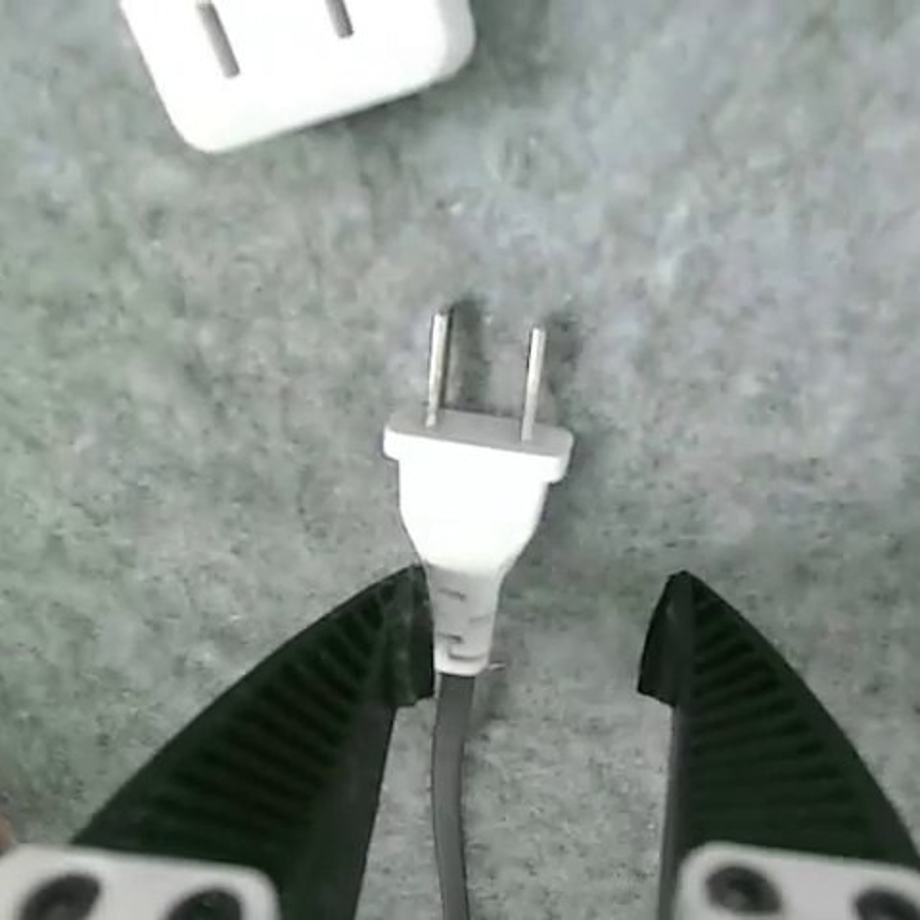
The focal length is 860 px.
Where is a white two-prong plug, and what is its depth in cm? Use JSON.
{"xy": [480, 470], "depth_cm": 11.3}
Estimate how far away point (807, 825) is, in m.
0.081
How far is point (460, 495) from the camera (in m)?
0.115
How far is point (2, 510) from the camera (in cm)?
14.2
